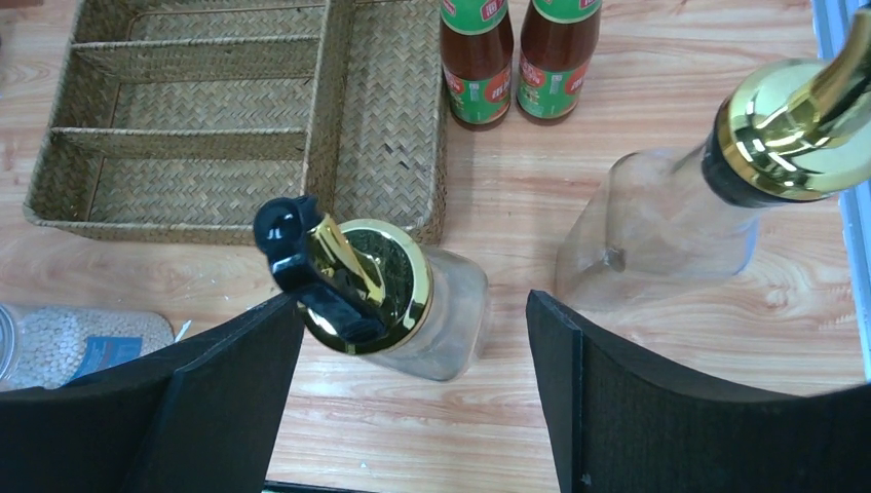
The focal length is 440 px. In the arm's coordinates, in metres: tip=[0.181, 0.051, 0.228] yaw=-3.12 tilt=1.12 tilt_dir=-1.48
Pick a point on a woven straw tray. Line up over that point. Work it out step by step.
Woven straw tray: pixel (237, 103)
Spot straight below the gripper: (413, 302)
Offset right in the picture ≈ -0.220 m
Offset up in the picture ≈ 0.225 m
Picture right, in the arm's axes = (cos(yaw), sin(yaw)) = (cos(-3.12), sin(-3.12)) = (-1.000, -0.022)
Picture up, in the arm's axes = (-sin(yaw), cos(yaw)) = (0.022, -1.000)
Move = offset right * picture right + offset up * picture up = -0.220 * (-1.000, -0.022) + 0.225 * (0.022, -1.000) = (0.225, -0.220) m
Goal = tip + move = (0.181, 0.051) + (0.225, -0.220) = (0.406, -0.169) m
Distance to move = sqrt(0.225^2 + (-0.220)^2) = 0.315 m
Lined up already (within 0.02 m)? 0.315 >= 0.02, so no
